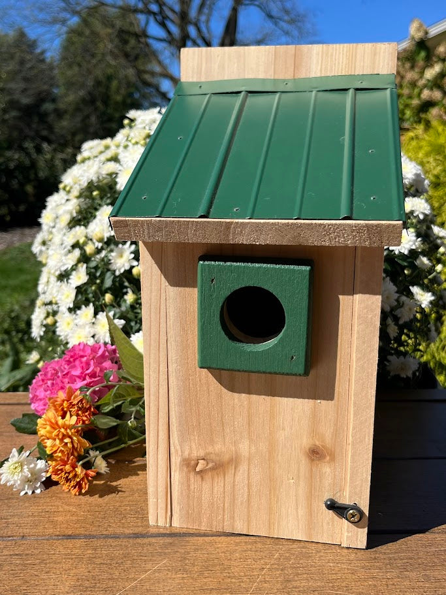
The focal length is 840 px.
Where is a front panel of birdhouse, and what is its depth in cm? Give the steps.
Pixel: (248, 413)
Edges: (243, 248), (253, 533)
Apparent size = √((253 − 243)² + (533 − 248)²) = 285 px
Real size ≈ 18.3 cm
Distance = focal length × real size ÷ apparent size = 840 × 18.3 ÷ 285 = 53.9 cm
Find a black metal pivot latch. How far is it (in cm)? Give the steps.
Pixel: (345, 510)
Edges: (324, 501), (362, 517)
Apparent size = √((362 − 324)² + (517 − 501)²) = 41 px
Real size ≈ 2.6 cm
Distance = focal length × real size ÷ apparent size = 840 × 2.6 ÷ 41 = 53.3 cm
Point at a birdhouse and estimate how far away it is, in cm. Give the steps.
Pixel: (268, 287)
Edges: (252, 533), (279, 48)
Apparent size = √((279 − 252)² + (533 − 48)²) = 486 px
Real size ≈ 30.7 cm
Distance = focal length × real size ÷ apparent size = 840 × 30.7 ÷ 486 = 53.1 cm
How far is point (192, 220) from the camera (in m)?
0.484
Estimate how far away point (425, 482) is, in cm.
61.0
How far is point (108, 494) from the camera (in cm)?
59.6
